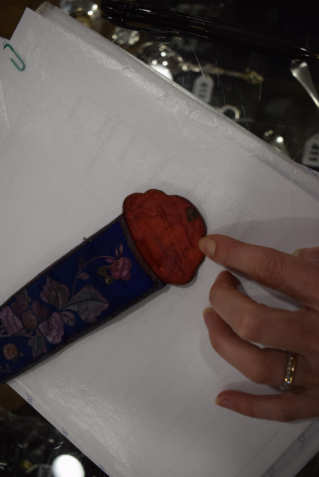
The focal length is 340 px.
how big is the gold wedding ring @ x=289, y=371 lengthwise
Approximately 0.7 inches.
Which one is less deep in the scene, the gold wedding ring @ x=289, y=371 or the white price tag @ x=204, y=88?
The gold wedding ring.
